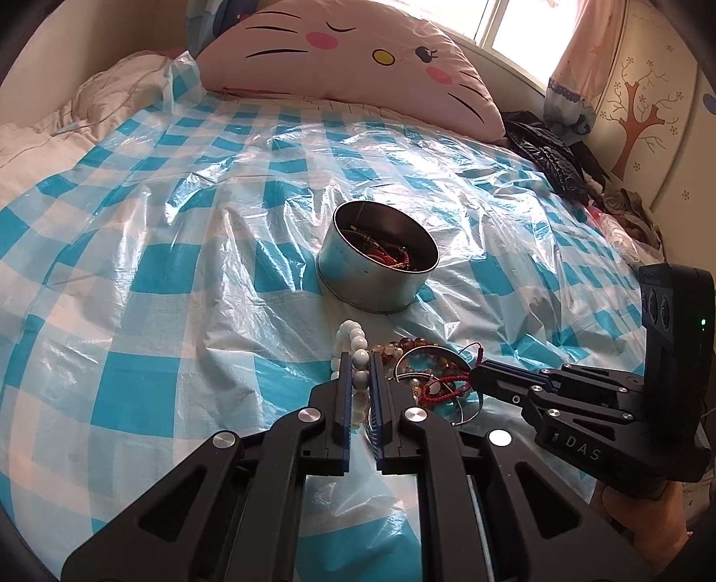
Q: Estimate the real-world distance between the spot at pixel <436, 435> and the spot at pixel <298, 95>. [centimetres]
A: 90.3 cm
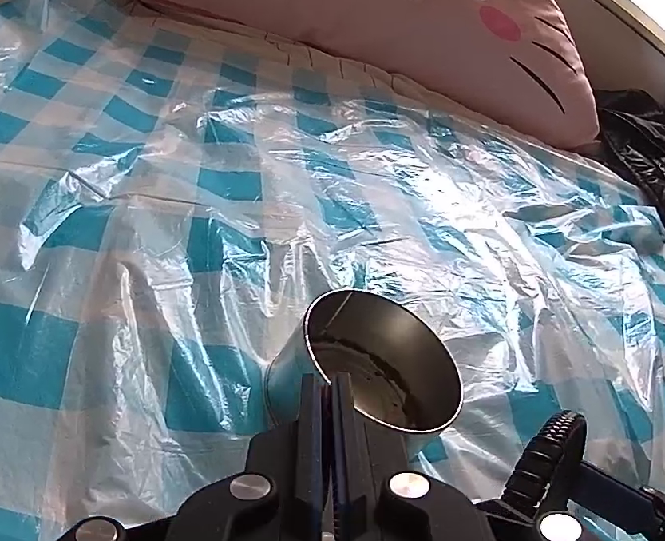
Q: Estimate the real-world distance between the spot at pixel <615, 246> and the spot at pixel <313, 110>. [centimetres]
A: 47.7 cm
